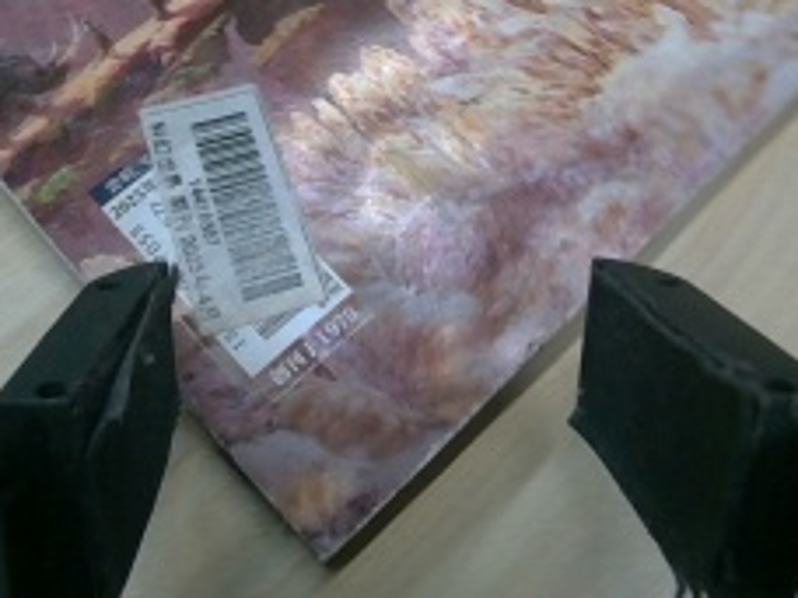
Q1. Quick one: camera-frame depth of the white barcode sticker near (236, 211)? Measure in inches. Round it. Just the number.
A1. 5

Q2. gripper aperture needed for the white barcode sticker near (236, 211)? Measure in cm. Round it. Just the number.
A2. 2

